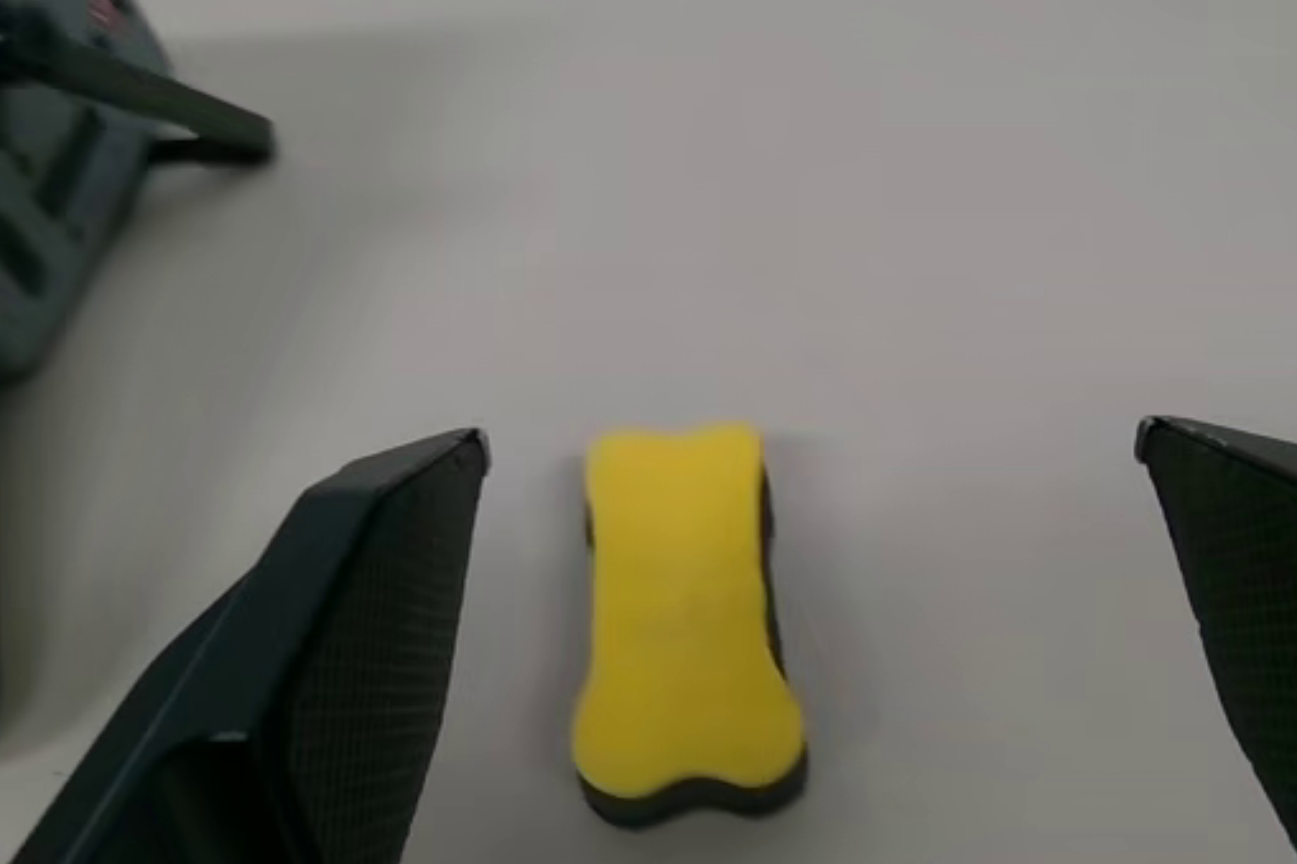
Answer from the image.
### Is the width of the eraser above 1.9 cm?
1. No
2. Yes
2

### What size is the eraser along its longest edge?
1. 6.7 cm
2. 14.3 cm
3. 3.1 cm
1

